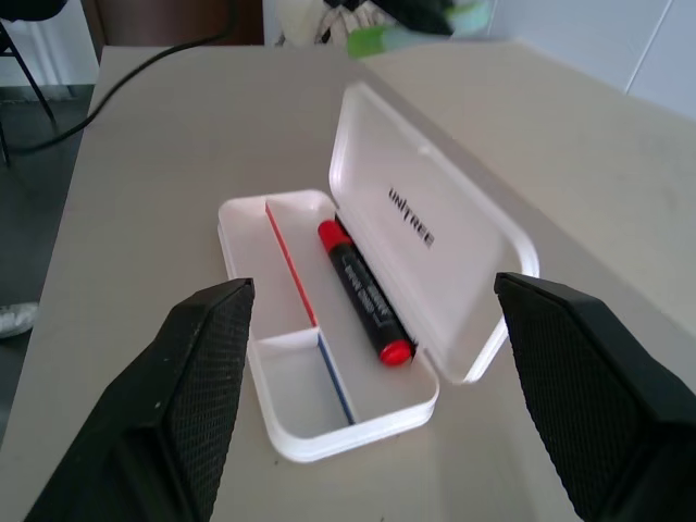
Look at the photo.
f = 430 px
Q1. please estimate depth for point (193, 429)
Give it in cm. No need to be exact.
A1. 6

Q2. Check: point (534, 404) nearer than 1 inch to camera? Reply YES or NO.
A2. NO

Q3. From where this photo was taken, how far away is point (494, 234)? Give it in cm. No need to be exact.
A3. 21

